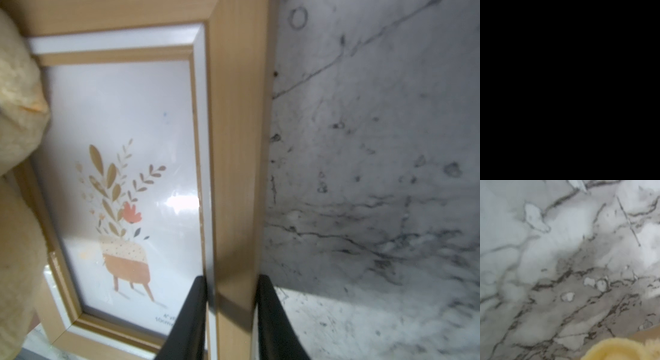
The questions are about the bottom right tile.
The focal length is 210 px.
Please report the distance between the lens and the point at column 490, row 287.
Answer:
8.4 centimeters
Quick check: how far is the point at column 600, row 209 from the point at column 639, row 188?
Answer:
1.8 centimeters
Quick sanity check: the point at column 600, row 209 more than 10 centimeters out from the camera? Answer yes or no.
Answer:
no
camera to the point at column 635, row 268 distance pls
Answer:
9.1 centimeters
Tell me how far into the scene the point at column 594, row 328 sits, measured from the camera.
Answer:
9.3 centimeters
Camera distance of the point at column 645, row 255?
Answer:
9.0 centimeters
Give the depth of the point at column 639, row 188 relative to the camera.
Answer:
8.5 centimeters
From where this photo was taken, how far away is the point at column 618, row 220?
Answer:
8.6 centimeters
